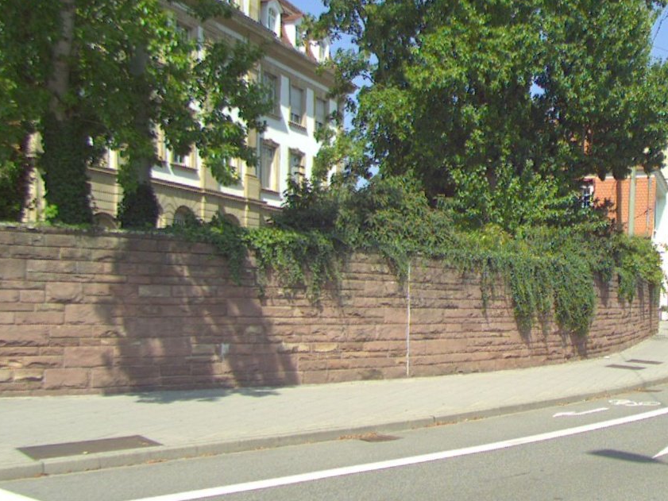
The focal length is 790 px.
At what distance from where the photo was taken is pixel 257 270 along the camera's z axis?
13115 millimetres

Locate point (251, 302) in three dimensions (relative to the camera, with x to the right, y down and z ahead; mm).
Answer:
(-1308, 829, 13107)

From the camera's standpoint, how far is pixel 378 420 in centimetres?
1002

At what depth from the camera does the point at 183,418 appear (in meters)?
9.89

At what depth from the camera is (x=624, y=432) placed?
9.35m

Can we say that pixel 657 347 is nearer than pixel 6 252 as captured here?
No

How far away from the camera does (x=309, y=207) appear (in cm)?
1657

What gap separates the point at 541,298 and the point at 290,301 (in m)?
6.90

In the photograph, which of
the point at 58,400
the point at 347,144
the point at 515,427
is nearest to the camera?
the point at 515,427

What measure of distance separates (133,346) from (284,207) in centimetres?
686

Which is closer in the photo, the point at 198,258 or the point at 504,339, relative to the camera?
the point at 198,258

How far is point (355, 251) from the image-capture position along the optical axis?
14.2 metres

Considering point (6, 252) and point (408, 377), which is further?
point (408, 377)

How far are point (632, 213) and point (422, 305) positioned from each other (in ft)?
78.0

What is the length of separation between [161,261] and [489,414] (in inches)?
214

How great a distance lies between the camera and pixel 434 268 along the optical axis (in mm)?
15336

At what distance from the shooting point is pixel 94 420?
966 cm

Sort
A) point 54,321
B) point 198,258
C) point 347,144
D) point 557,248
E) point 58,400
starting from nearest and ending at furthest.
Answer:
point 58,400, point 54,321, point 198,258, point 557,248, point 347,144

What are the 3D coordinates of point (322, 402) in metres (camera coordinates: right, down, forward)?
(-0.15, 2.13, 11.50)

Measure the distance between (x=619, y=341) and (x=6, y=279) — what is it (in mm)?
17521

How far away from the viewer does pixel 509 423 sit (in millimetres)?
10226

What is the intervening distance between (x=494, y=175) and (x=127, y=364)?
54.0 feet

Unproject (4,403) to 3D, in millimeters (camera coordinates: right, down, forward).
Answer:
(-4208, 1923, 10782)
